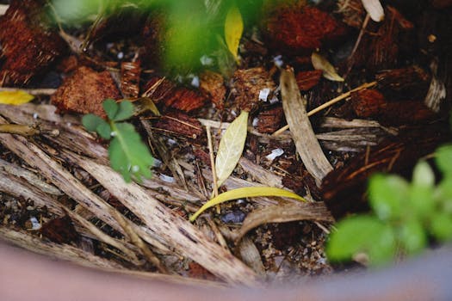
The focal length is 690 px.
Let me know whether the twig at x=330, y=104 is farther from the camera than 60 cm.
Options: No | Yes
No
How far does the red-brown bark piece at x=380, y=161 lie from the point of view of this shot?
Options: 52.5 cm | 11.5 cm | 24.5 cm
24.5 cm
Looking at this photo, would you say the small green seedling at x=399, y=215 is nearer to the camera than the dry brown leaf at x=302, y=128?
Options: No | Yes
Yes
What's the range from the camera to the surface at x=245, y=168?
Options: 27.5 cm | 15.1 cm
27.5 cm
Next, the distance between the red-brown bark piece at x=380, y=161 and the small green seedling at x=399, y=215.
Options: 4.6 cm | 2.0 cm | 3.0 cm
4.6 cm
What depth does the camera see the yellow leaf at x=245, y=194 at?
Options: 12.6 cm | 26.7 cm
26.7 cm
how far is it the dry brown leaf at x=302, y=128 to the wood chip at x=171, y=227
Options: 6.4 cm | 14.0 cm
6.4 cm
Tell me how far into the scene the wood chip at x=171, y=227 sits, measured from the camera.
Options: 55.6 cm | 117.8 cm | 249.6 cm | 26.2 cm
26.2 cm
